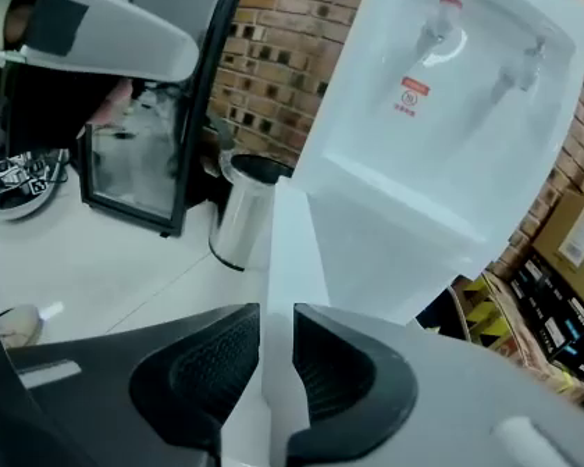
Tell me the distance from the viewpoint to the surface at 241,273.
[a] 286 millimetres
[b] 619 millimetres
[b] 619 millimetres
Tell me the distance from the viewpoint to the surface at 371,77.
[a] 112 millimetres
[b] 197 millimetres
[b] 197 millimetres
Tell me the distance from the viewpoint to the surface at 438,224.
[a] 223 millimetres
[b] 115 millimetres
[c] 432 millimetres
[a] 223 millimetres
